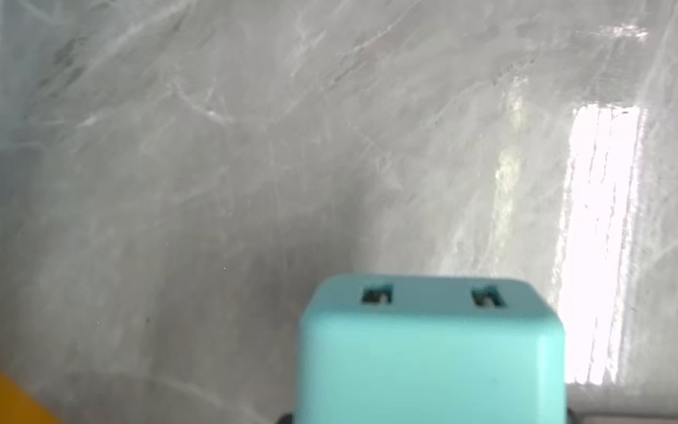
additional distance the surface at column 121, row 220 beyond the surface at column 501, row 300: 7 cm
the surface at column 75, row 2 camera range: 16 cm
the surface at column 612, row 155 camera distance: 15 cm
